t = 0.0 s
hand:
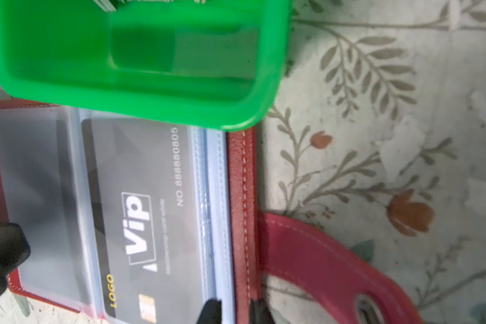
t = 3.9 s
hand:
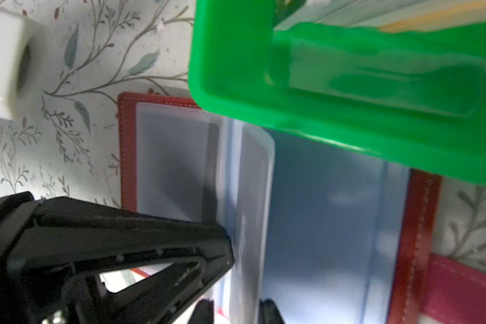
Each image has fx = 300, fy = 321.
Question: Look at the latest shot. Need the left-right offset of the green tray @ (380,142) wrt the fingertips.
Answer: Right: 3.7 cm

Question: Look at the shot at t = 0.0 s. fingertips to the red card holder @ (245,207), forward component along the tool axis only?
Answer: Around 2.3 cm

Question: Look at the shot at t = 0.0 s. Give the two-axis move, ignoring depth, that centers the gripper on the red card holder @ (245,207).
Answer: Right: 0.4 cm, up: 2.2 cm

